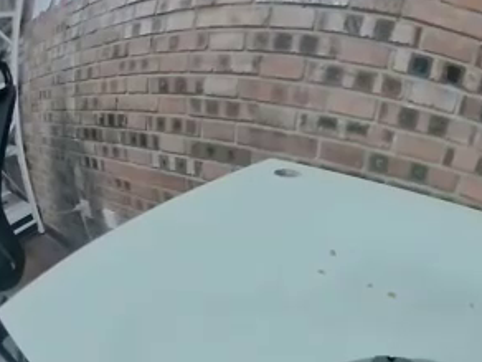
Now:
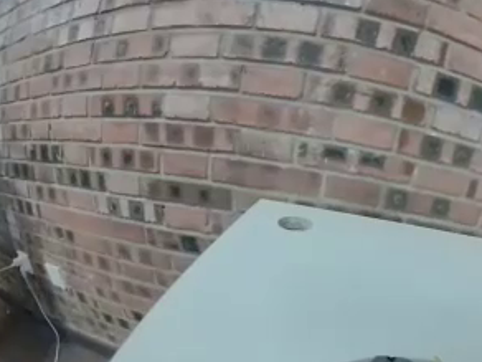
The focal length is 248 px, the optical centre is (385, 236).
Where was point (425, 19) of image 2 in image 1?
[401, 9]
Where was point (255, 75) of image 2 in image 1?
[269, 62]
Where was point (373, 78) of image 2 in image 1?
[358, 61]
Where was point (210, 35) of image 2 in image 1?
[237, 33]
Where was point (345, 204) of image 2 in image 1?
[336, 165]
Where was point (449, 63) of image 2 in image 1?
[423, 44]
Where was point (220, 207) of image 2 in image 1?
[242, 164]
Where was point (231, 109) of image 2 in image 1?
[252, 89]
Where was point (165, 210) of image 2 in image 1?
[202, 166]
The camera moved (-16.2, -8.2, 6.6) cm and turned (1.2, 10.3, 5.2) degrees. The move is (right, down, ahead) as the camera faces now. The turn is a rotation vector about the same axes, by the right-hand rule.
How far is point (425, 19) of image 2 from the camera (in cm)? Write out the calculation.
Same point in image 1: (401, 9)
Lens distortion: too large to triangulate
Depth ≈ 37.0 cm
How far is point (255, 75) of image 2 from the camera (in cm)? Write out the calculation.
Same point in image 1: (269, 62)
Lens distortion: too large to triangulate
Depth ≈ 37.8 cm
